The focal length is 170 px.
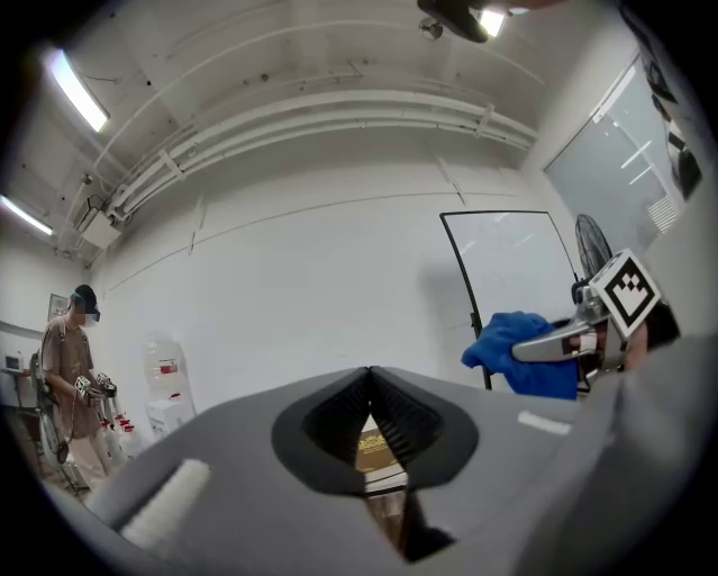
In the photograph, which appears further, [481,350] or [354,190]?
[354,190]

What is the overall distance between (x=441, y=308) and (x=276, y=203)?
4.967 ft

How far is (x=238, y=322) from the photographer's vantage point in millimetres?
1000

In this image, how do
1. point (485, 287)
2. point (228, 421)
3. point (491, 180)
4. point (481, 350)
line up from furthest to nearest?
1. point (491, 180)
2. point (485, 287)
3. point (481, 350)
4. point (228, 421)

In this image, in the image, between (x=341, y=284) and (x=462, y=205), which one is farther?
(x=462, y=205)

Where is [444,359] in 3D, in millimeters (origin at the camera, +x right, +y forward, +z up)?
(528, 940, -446)

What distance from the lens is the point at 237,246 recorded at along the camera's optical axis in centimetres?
115.3

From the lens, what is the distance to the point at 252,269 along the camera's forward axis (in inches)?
43.38

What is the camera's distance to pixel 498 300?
733 mm

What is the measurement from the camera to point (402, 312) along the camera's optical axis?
3.360ft

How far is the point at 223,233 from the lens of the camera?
46.92 inches

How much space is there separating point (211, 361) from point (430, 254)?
5.691 feet

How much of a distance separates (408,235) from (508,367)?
3.726 feet

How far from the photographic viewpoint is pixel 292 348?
0.963 meters

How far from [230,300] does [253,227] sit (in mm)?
603

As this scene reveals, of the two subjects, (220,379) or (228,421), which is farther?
(220,379)

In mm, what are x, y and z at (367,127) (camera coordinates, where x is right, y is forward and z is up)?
(104, 1610, 1980)

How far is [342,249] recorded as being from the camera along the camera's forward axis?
1.139m

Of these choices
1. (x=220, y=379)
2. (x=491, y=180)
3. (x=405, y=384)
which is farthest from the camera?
(x=491, y=180)

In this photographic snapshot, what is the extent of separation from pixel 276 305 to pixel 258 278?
0.250 m

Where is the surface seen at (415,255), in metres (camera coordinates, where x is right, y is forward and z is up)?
(0.391, 1.129, 0.223)

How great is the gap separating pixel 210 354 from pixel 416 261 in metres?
1.597

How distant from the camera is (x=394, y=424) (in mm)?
77
